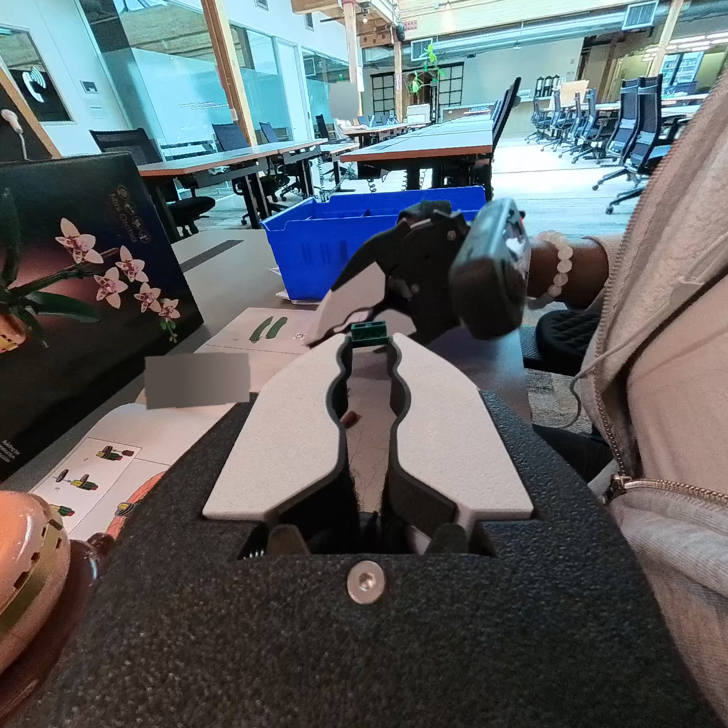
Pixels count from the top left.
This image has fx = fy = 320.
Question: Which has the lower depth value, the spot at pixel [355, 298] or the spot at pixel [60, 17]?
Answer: spot at pixel [355, 298]

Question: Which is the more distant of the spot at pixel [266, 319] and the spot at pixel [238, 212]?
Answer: spot at pixel [238, 212]

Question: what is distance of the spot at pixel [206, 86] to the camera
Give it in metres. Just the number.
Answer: 4.533

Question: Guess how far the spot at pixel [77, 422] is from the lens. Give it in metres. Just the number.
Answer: 0.288

